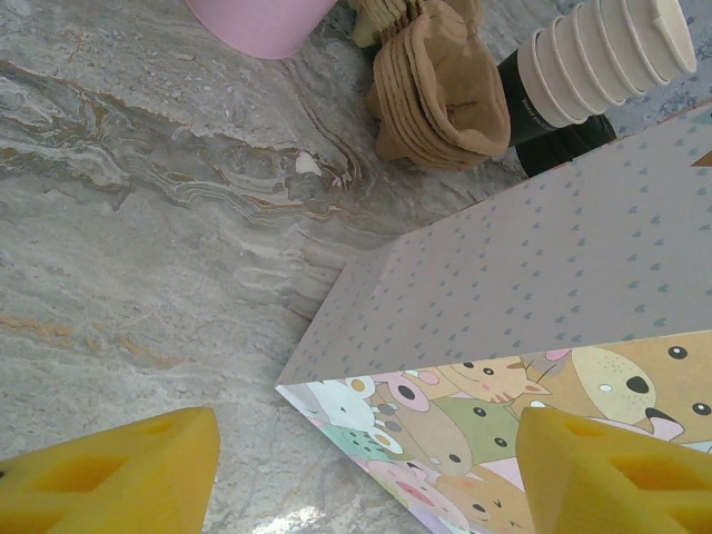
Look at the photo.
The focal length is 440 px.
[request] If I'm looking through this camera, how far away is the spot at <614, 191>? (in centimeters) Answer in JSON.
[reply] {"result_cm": 15.3}
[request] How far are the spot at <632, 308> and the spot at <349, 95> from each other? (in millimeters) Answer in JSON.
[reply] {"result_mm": 306}
